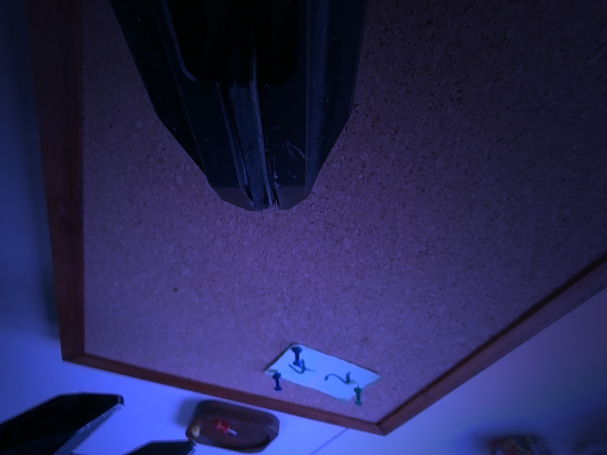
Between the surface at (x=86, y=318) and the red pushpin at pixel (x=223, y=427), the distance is 18cm.
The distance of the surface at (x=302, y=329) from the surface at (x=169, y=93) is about 22cm.
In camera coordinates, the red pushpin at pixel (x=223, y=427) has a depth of 35cm.
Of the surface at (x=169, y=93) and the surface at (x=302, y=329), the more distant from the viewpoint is the surface at (x=302, y=329).
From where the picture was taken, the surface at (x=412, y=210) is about 18cm away.
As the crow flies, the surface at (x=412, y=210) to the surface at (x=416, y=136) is 4cm.
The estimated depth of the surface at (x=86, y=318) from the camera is 26cm.
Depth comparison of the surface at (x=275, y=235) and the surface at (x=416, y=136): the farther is the surface at (x=275, y=235).
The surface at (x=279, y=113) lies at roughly 6cm from the camera.
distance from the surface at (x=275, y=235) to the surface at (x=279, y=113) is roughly 14cm
